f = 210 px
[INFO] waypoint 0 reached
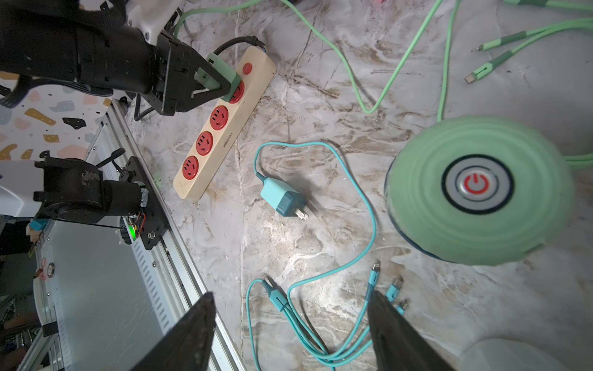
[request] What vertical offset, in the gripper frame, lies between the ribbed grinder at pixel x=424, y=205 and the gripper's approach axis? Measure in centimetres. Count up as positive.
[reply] 2.6
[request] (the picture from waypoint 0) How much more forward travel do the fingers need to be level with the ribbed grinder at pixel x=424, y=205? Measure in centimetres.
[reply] 3.6
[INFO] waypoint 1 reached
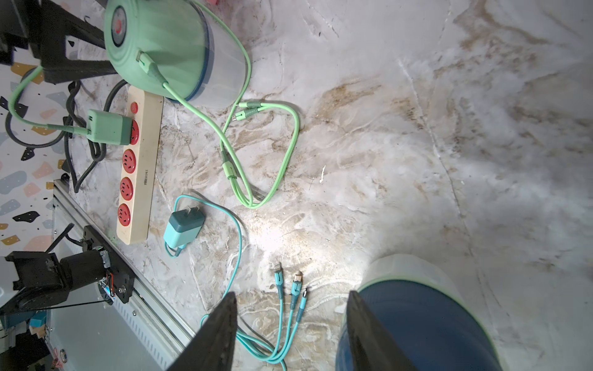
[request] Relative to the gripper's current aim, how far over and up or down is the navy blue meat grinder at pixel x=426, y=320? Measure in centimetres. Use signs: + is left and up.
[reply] [-6.7, -1.7]
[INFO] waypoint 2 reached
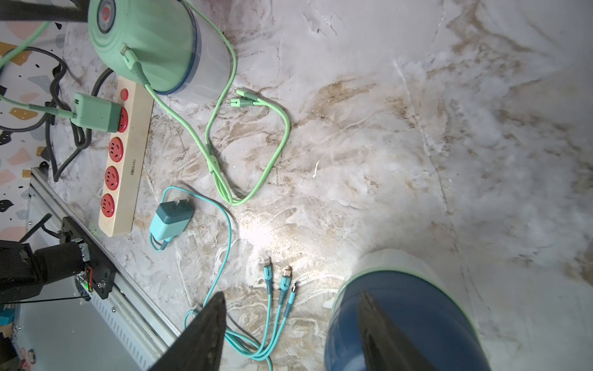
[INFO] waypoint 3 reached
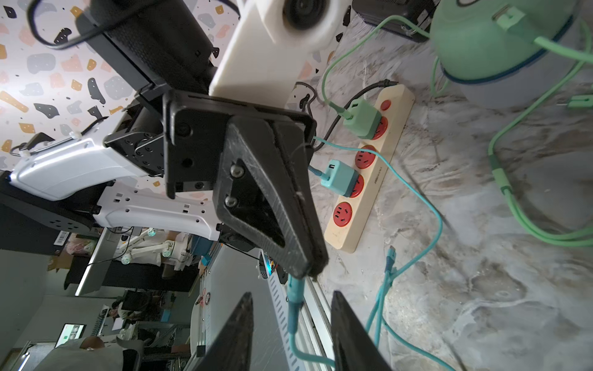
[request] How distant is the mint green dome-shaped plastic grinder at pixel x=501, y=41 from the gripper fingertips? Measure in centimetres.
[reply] 23.2
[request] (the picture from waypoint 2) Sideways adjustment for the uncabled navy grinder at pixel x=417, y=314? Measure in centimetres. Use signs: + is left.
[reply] -6.2
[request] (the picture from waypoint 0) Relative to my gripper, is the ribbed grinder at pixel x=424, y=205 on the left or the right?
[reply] right
